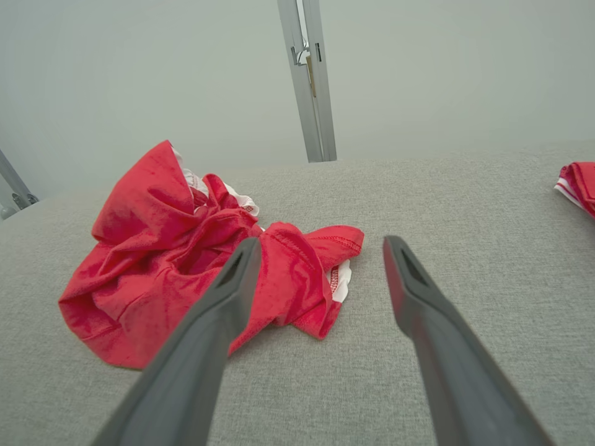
- How far does the camera sit from the surface at (234, 28)?
Options: 16.0 centimeters | 130.8 centimeters | 65.0 centimeters | 32.3 centimeters
- 65.0 centimeters
- Guess how far the surface at (446, 37) is from the lens.
Options: 98.7 centimeters | 58.0 centimeters
- 58.0 centimeters
- Judging from the image, how far is the surface at (564, 251) from the surface at (446, 37)?
Options: 19.8 centimeters | 32.5 centimeters | 53.2 centimeters | 12.1 centimeters
- 53.2 centimeters
- The surface at (374, 407) and the surface at (51, 249): which is further from the camera?
Options: the surface at (51, 249) | the surface at (374, 407)
- the surface at (51, 249)
